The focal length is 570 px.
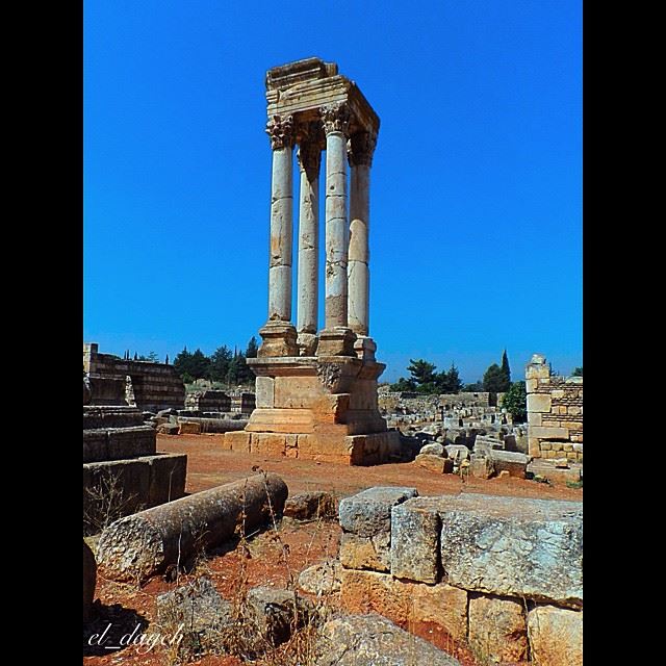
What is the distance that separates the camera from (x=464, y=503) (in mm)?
3846

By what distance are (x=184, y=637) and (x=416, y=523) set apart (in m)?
1.48

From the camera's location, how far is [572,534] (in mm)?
3111

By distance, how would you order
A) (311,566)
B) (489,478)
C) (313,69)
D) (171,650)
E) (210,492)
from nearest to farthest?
(171,650) → (311,566) → (210,492) → (489,478) → (313,69)

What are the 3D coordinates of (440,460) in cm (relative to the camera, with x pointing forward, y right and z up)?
(1084, 205, -242)

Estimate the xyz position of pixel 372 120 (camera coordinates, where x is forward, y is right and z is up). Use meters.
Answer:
(14.84, 1.01, 5.53)

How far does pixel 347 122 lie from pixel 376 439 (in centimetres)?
723

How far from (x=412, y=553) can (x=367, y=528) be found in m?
0.37

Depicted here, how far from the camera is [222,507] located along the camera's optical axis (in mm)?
5191

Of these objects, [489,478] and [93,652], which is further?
[489,478]

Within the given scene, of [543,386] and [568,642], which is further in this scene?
[543,386]

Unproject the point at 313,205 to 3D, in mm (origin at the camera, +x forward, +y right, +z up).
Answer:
(14352, -484, 3207)

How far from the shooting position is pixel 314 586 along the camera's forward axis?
4023 millimetres

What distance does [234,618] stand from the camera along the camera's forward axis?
3.18m

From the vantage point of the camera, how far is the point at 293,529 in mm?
5762

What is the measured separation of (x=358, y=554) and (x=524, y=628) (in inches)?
43.9

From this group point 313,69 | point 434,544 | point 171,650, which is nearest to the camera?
point 171,650

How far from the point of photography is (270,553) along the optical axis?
16.0 feet

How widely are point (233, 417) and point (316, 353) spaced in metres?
11.2

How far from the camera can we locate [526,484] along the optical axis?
9805 millimetres

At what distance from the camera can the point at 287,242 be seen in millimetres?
13391

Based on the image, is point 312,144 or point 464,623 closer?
point 464,623

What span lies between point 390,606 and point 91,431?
11.7ft
